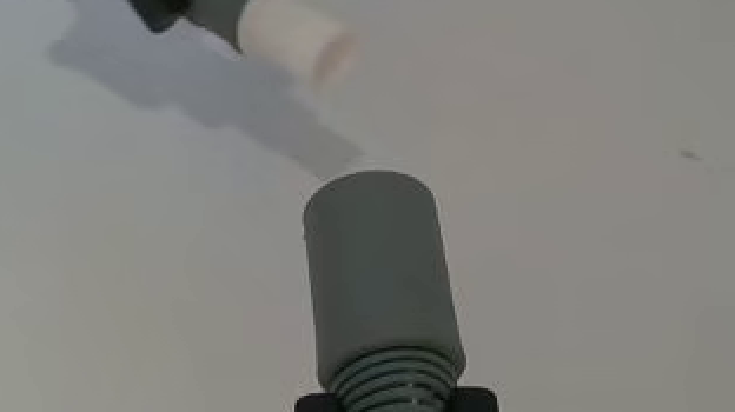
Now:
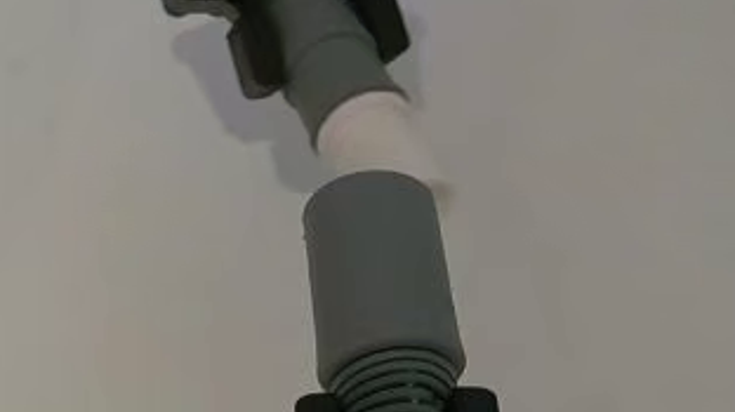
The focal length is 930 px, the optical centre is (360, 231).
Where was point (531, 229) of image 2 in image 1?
hidden
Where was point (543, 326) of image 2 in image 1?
hidden
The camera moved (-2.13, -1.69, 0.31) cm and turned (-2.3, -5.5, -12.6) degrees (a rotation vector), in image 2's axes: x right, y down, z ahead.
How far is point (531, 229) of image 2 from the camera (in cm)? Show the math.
Same point in image 1: hidden, so can't triangulate
Depth ≈ 31.8 cm
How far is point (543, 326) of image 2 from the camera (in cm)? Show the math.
Same point in image 1: hidden, so can't triangulate
Depth ≈ 29.6 cm
